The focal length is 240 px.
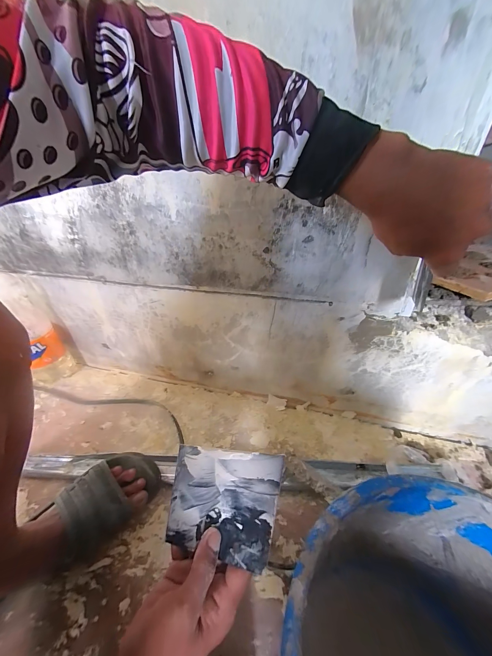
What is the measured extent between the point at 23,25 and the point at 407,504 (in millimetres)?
466

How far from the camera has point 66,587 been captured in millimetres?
358

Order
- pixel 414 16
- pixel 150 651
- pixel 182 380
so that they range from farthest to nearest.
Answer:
pixel 182 380, pixel 414 16, pixel 150 651

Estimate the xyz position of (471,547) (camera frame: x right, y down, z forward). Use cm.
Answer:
(22.8, 22.2, 24.0)

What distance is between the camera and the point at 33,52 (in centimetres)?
13.2

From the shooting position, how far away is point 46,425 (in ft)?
1.913

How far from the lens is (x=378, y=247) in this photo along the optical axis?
0.356m

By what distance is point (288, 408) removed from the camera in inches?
23.33

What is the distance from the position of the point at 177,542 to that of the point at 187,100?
407mm

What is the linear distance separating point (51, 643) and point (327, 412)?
569mm

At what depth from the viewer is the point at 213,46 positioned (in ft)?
0.508

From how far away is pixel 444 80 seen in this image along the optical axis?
256 millimetres

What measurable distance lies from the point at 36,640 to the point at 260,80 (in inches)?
26.62

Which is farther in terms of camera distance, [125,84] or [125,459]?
[125,459]

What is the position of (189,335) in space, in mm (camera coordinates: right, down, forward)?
(-133, 17, 556)

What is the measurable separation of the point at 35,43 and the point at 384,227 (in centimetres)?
26.4

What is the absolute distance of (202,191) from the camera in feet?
1.249

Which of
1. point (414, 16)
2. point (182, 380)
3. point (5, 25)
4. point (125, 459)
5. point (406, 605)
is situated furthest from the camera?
point (182, 380)

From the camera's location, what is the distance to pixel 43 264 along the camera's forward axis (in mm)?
563

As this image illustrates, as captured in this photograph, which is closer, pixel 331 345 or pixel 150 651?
pixel 150 651

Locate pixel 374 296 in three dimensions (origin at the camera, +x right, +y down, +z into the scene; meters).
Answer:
(0.215, -0.052, 0.396)

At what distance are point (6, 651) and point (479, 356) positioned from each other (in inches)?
32.13

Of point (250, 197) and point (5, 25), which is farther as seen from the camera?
point (250, 197)
